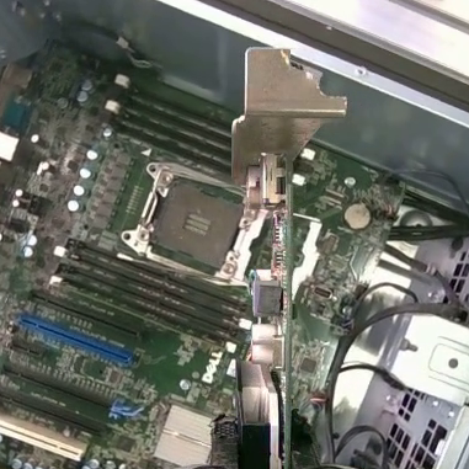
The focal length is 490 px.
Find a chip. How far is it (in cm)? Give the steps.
Location: (196, 227)
Endpoints: (160, 210), (234, 238)
Apparent span = √((234 − 160)² + (238 − 210)²) = 79 px
Actual span ≈ 6.1 cm
Distance = focal length × actual span / apparent span = 490 × 6.1 / 79 = 37.8 cm
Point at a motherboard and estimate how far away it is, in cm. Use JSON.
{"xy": [97, 206], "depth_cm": 37.2}
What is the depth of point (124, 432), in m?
0.382
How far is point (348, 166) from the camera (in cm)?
37.7
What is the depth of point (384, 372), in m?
0.394
